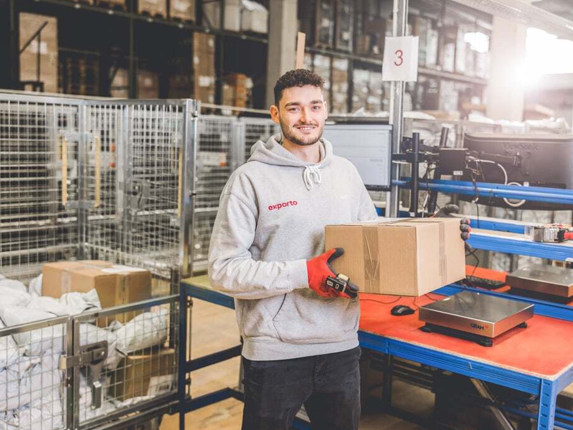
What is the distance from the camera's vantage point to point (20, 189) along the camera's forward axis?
143 inches

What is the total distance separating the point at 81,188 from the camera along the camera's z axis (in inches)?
137

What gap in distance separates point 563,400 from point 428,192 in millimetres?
1142

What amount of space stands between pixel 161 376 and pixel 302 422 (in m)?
0.71

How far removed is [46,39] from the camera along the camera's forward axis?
5.08 m

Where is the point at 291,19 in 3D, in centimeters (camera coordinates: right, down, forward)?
(6, -218, 687)

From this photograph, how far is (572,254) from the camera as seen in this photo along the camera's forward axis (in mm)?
2162

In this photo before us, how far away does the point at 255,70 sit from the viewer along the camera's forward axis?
297 inches

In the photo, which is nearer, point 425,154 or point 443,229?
point 443,229

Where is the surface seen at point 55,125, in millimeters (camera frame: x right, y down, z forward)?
(-1223, -476, 3269)

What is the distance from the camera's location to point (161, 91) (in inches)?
260

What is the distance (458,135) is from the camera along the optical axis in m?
4.85

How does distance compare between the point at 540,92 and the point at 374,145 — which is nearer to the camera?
the point at 374,145

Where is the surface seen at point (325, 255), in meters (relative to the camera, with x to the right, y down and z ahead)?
(0.11, 0.11, 1.67)

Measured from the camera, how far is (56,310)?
107 inches

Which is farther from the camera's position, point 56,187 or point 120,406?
point 56,187

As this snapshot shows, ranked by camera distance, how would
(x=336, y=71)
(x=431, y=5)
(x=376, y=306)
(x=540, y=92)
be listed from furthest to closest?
(x=540, y=92)
(x=431, y=5)
(x=336, y=71)
(x=376, y=306)

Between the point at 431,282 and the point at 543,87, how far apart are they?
1512 centimetres

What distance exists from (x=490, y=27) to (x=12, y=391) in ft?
37.0

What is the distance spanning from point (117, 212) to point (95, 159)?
51cm

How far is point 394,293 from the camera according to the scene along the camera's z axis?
1.71 meters

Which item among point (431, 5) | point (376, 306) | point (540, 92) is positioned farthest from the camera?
point (540, 92)

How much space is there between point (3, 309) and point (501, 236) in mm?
2075
